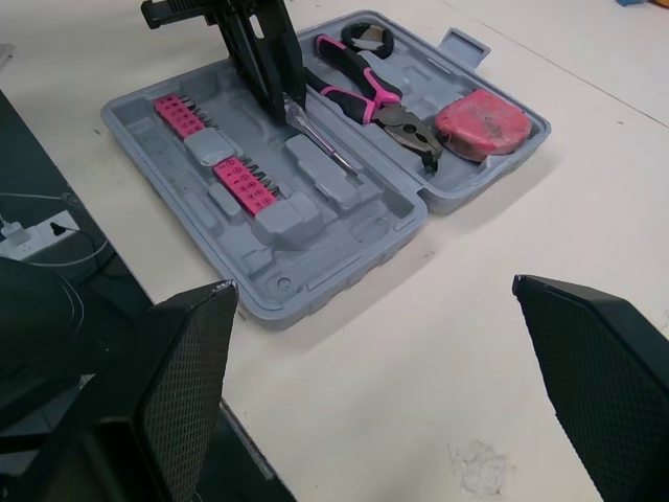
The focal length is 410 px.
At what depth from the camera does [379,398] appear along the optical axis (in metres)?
0.199

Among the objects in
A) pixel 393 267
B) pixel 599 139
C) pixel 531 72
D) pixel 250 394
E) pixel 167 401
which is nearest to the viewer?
pixel 167 401

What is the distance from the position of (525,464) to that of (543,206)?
16.4 cm

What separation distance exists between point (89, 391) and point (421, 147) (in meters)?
0.253

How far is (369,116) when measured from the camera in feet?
0.956

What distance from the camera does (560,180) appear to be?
292 mm

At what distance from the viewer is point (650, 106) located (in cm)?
35.8

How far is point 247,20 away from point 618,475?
273mm

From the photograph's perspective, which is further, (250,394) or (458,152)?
(458,152)

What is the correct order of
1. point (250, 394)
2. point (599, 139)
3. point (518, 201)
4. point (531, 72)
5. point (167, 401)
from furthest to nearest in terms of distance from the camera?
point (531, 72) → point (599, 139) → point (518, 201) → point (250, 394) → point (167, 401)

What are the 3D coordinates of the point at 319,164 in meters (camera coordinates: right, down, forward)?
(-0.012, -0.056, 0.264)

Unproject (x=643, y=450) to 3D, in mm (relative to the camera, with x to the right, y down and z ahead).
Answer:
(46, 30, 62)

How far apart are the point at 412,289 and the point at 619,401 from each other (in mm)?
168

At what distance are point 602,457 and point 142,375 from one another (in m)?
0.077

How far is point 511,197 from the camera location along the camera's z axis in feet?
0.917

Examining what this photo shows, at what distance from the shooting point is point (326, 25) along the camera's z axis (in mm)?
350

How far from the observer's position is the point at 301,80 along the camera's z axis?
27.9cm

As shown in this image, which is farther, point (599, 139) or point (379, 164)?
point (599, 139)

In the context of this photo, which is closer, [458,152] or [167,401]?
[167,401]

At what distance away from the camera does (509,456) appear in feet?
0.622

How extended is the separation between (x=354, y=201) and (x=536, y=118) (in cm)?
15.6

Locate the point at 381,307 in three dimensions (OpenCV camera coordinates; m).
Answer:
(0.023, 0.031, 0.226)

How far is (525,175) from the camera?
29.3cm
